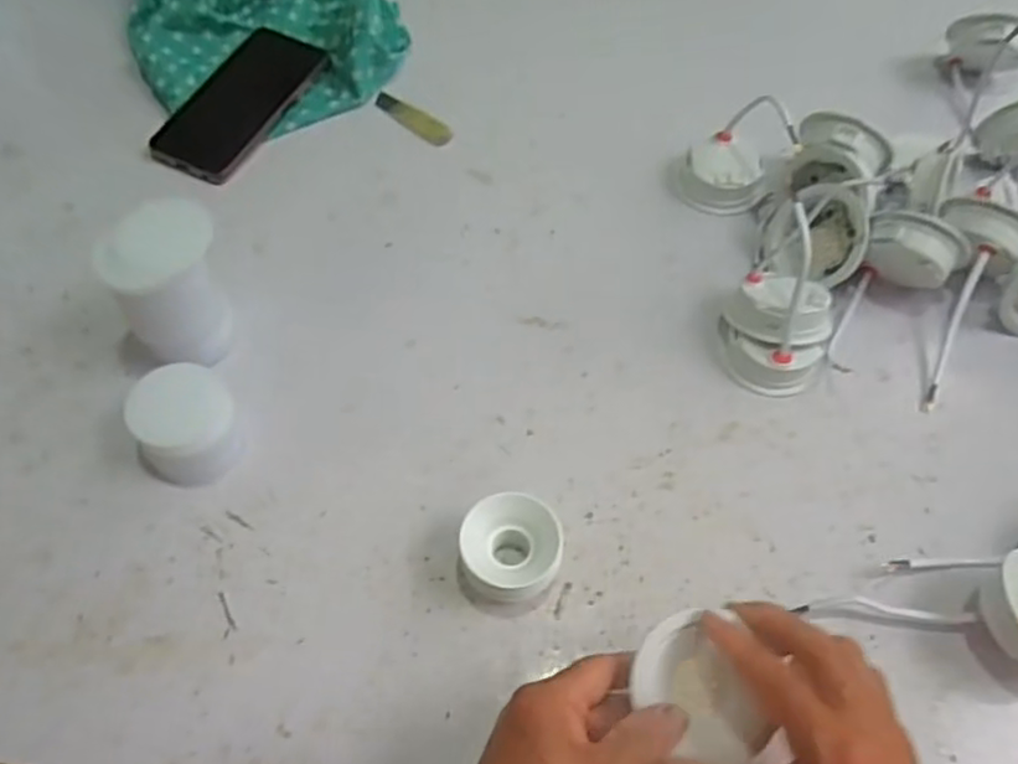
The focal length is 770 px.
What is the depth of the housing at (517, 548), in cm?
45.1
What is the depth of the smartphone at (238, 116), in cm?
64.5
